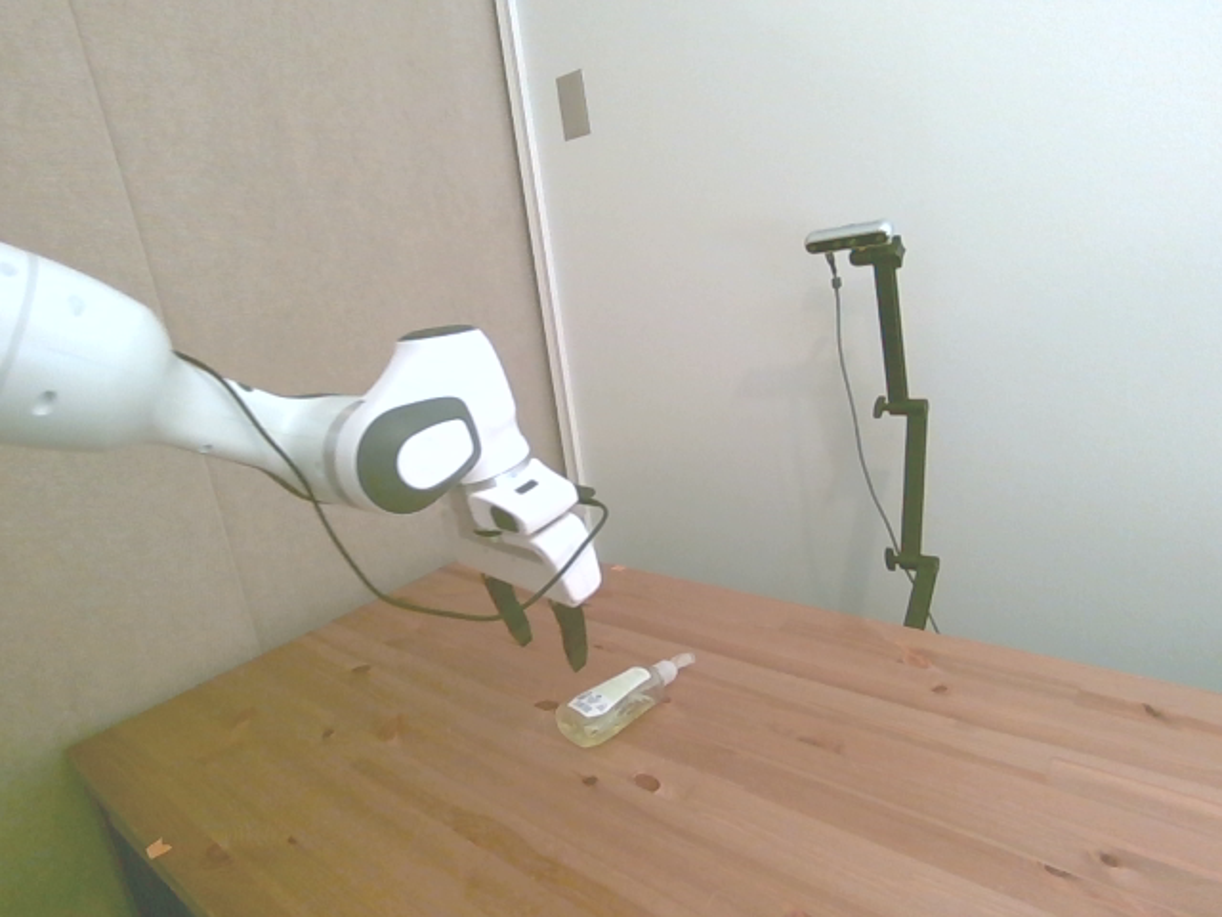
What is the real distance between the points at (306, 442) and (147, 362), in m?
0.181
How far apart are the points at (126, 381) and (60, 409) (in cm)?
3.6
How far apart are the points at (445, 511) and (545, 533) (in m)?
0.164
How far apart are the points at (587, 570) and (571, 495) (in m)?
0.067
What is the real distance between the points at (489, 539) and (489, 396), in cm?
15.9
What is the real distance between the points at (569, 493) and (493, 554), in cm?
12.5
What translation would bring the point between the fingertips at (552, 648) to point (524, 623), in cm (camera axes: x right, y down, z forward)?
-3.2, -2.1, 2.2
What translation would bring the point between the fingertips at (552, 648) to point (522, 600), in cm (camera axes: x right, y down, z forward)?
-3.4, -4.6, 1.6
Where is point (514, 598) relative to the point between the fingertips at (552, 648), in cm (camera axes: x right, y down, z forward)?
-4.1, -5.0, 0.9
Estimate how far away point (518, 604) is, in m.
0.794
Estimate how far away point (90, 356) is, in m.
0.415
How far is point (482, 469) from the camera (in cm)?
65.5
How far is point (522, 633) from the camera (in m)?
0.802
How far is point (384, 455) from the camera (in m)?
0.566
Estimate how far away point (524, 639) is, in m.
0.804
